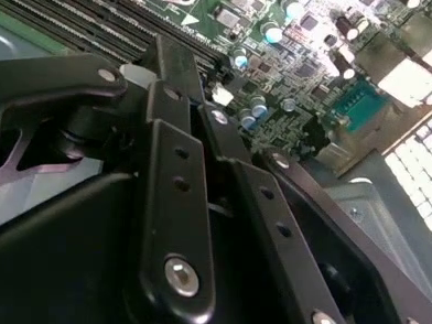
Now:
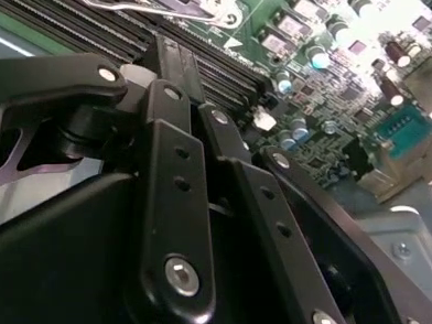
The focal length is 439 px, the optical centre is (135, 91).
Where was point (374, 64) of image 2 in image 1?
[326, 40]
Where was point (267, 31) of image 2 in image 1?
[221, 7]
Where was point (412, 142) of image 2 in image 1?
[367, 117]
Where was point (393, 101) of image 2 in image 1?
[346, 76]
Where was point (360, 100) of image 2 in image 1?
[316, 77]
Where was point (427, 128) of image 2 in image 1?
[379, 102]
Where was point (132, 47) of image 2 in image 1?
[92, 25]
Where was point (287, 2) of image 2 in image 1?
out of view
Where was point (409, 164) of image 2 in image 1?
[364, 138]
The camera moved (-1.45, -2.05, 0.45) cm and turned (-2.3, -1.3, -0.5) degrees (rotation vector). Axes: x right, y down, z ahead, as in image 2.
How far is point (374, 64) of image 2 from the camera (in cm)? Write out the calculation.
Match in image 1: (326, 40)
Lens distortion: small
Without the rotation = (326, 40) rotated by (2.3, 1.3, 0.5) degrees = (340, 23)
Shift in y = 23 - 64 = -41 px
Pixels from centre = 23 - 91 = -68 px
Depth = (focal length × move down - pixels from centre × move ahead) / shift = (439 × (-2.05) - (-68) × 0.45) / (-41) = (-899.95 - (-30.6)) / (-41) = -869.35 / (-41) = 21.2 cm
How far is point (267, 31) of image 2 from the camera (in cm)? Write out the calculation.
Match in image 1: (221, 7)
Lens distortion: small
Without the rotation = (221, 7) rotated by (2.3, 1.3, 0.5) degrees = (233, -11)
Shift in y = -11 - 31 = -42 px
Pixels from centre = -11 - 91 = -102 px
Depth = (focal length × move down - pixels from centre × move ahead) / shift = (439 × (-2.05) - (-102) × 0.45) / (-42) = (-899.95 - (-45.9)) / (-42) = -854.05 / (-42) = 20.3 cm
